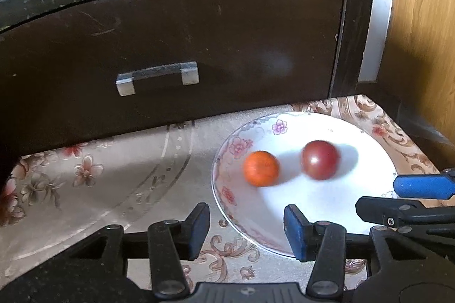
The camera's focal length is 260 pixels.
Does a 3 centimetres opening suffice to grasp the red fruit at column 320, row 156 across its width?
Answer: no
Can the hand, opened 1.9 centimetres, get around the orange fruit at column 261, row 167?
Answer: no
